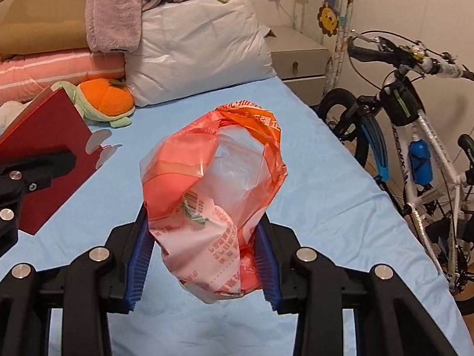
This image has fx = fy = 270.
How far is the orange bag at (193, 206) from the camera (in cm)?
10.4
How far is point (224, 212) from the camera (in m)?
0.10
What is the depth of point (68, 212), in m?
0.50
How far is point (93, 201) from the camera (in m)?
0.53
